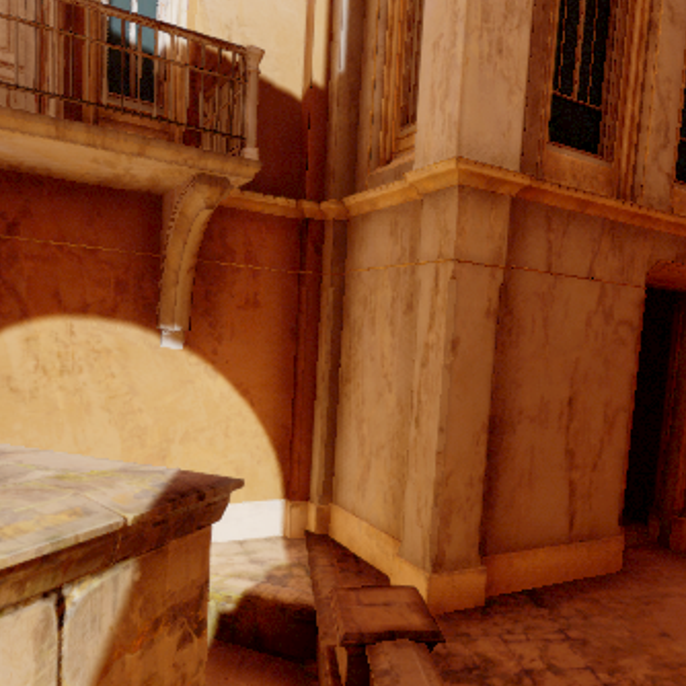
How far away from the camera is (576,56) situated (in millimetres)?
7888

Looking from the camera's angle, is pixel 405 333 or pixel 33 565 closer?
pixel 33 565

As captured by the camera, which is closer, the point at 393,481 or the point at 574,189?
the point at 574,189

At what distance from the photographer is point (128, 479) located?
1813 mm

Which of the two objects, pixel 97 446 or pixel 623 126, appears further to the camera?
pixel 97 446

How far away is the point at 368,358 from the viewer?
8.49 meters

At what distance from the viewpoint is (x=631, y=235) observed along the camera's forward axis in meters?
7.84

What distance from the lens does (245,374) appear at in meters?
9.19

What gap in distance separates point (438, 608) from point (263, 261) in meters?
5.10

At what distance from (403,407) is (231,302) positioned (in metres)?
2.89

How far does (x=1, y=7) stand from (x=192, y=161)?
290cm

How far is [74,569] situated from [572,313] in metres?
6.87

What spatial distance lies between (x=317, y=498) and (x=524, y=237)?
4.59 m

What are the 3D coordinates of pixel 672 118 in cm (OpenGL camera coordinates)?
(414, 278, -805)

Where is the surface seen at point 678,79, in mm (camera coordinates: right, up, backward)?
(4204, 3252, -8062)

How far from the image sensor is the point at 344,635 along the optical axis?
3.53 metres

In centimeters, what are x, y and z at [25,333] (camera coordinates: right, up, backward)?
(-354, 4, -810)

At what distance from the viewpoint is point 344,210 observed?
908cm

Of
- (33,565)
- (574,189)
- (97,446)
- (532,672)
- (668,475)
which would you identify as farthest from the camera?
(668,475)

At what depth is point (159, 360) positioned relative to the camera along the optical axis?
28.6ft

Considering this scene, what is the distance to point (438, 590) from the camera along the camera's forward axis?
6560 mm

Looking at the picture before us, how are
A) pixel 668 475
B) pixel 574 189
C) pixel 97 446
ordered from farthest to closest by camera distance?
pixel 668 475
pixel 97 446
pixel 574 189

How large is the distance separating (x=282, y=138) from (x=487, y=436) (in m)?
5.06
